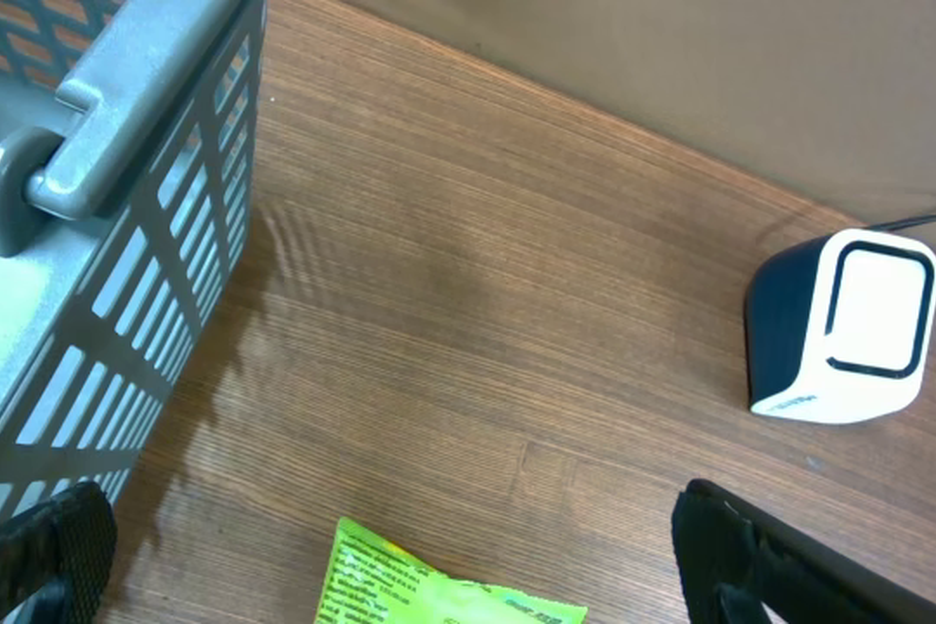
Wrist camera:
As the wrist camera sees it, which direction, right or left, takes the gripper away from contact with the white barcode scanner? left
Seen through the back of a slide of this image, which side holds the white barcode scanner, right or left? left
